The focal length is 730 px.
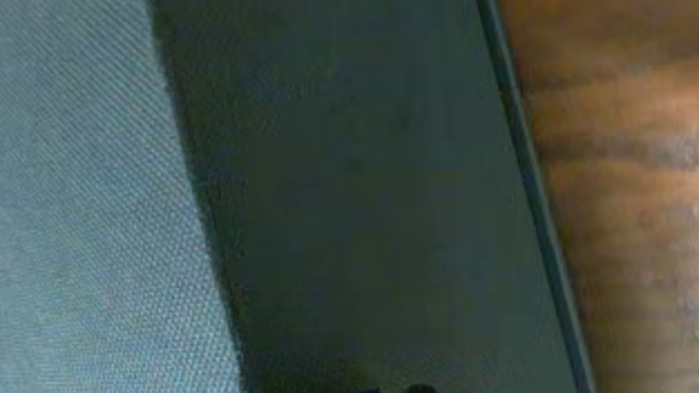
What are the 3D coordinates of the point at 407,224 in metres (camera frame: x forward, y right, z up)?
(0.117, 0.010, -0.004)

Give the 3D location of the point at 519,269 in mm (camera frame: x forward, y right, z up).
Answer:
(136, 32, -14)

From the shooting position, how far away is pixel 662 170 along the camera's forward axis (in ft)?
0.438

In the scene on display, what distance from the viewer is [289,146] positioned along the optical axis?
0.340 feet

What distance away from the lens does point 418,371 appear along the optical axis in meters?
0.112

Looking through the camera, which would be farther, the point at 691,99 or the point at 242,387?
the point at 691,99

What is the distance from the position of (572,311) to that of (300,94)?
7.3cm

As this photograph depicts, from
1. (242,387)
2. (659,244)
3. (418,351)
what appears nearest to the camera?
(242,387)

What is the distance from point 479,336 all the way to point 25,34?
0.285 feet

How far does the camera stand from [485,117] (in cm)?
13.8

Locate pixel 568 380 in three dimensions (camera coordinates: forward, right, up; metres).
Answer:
(0.140, 0.043, -0.036)

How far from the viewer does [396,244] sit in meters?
0.114

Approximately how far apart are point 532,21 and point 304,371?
86 millimetres

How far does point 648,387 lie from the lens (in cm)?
14.4

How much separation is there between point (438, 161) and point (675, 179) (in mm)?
46

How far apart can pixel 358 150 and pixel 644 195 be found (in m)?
0.061

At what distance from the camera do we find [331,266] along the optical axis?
0.341 feet

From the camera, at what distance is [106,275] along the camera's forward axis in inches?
4.28

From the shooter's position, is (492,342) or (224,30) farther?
(492,342)

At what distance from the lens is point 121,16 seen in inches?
3.77

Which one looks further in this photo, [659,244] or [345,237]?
[659,244]

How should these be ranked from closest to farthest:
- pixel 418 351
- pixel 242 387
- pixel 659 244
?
pixel 242 387 < pixel 418 351 < pixel 659 244
